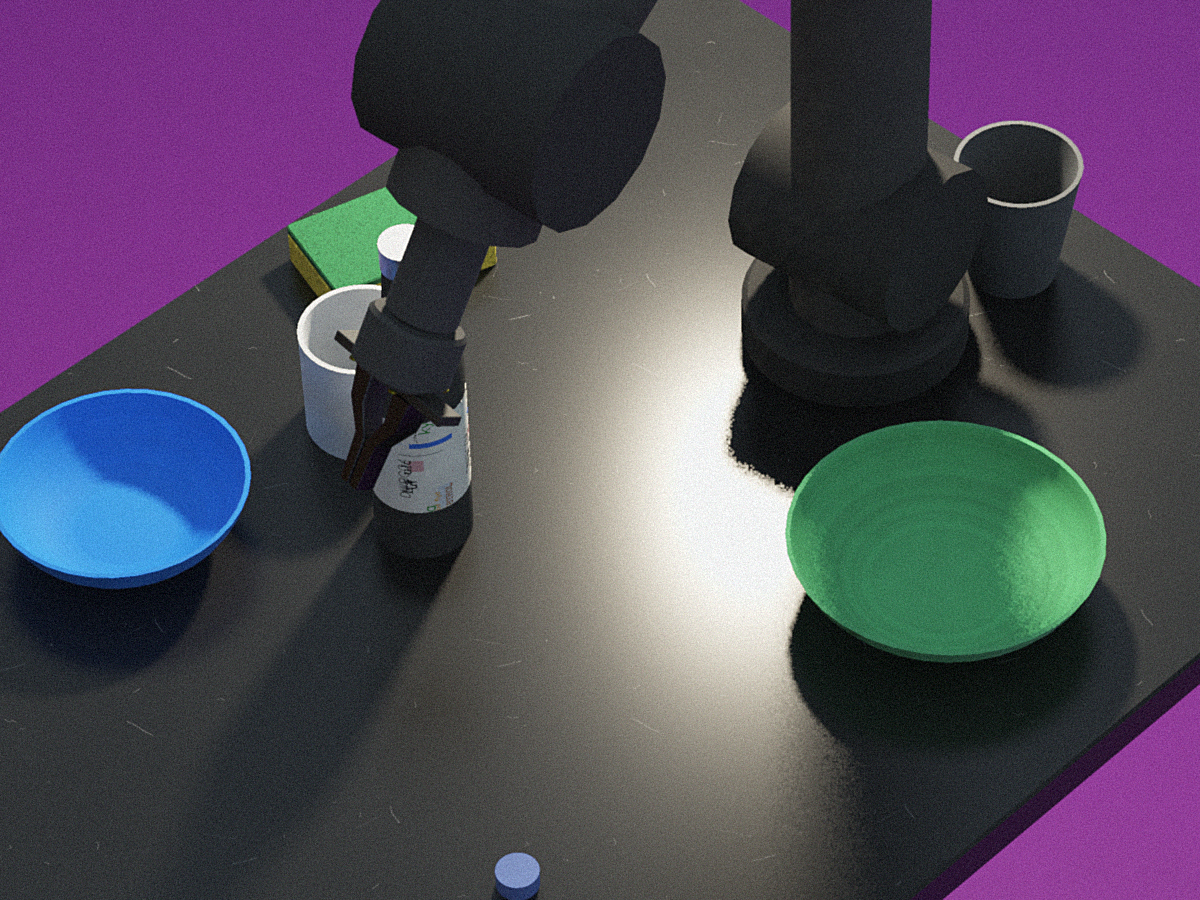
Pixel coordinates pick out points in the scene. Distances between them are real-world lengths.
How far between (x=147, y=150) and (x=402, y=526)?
167.9cm

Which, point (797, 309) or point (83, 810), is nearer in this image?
point (83, 810)

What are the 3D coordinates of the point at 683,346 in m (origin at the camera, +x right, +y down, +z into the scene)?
(0.053, -0.065, 2.644)

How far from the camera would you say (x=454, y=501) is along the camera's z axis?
8.196ft

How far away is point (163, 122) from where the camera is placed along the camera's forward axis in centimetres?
414.6

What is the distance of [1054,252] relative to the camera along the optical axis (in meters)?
2.648

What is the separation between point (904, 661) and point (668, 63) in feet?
1.817

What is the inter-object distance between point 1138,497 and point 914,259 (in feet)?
0.652

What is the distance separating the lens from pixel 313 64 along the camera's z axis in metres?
4.202

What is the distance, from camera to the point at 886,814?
93.62 inches

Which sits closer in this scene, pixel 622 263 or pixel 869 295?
pixel 869 295

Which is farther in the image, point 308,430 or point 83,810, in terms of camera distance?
point 308,430

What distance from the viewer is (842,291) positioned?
254.8 cm

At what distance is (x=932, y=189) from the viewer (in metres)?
2.512

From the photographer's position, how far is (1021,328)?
2650mm

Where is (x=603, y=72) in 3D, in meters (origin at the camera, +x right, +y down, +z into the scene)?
(0.002, -0.187, 2.086)

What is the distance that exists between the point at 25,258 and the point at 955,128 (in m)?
0.912
